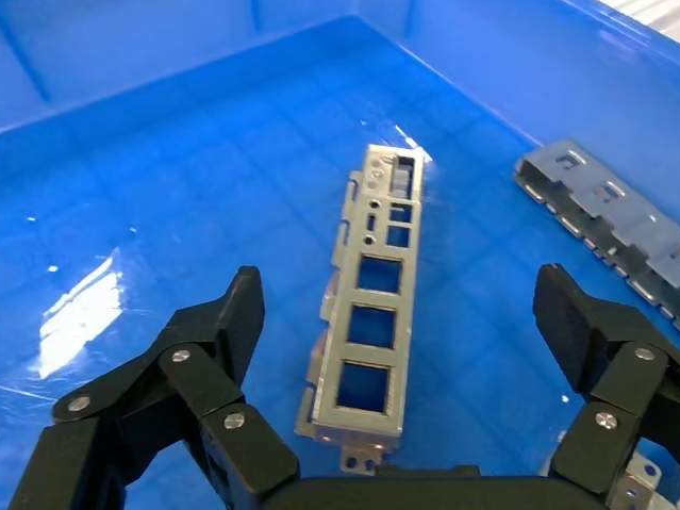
If I'm looking through this camera, how far away is pixel (397, 166), in cm?
21.6 centimetres

Of pixel (416, 390) and pixel (390, 87), which is a longer way from the camera?
pixel (390, 87)

i need the depth for pixel (246, 250)
I need it in cm.
20.6 centimetres

Can you tell me which is farther away, pixel (212, 103) or pixel (661, 173)?
pixel (212, 103)

